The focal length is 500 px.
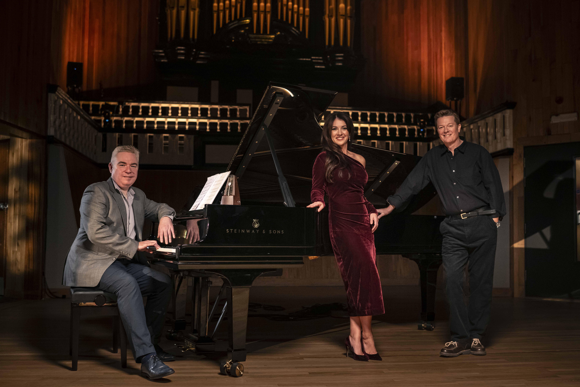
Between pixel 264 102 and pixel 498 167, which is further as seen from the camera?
pixel 498 167

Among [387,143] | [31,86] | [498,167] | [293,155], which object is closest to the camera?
[293,155]

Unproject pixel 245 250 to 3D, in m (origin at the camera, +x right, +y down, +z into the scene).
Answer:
(-0.23, 0.30, 2.60)

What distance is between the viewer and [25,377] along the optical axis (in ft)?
8.09

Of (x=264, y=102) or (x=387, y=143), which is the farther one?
(x=387, y=143)

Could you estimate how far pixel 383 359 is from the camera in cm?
289

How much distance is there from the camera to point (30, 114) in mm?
5039

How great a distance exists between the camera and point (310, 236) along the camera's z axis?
110 inches

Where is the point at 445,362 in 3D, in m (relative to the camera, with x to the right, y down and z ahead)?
(0.88, 0.96, 2.84)

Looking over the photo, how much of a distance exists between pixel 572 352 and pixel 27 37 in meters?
5.49

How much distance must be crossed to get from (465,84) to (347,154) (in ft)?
17.4

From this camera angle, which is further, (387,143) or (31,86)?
(387,143)

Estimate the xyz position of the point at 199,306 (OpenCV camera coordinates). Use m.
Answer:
(-0.54, 0.67, 2.99)

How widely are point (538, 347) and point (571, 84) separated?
11.9ft

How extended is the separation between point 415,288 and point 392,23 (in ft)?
15.1

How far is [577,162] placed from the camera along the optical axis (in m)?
5.61

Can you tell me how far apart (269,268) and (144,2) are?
689 centimetres

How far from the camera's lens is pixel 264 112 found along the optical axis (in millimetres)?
2922

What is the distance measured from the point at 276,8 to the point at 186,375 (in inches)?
255

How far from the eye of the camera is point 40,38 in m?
5.42

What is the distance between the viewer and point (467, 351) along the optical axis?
9.92 ft

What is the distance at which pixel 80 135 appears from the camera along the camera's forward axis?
20.1ft

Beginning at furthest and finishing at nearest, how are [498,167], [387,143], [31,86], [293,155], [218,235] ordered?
[387,143] > [498,167] > [31,86] > [293,155] > [218,235]
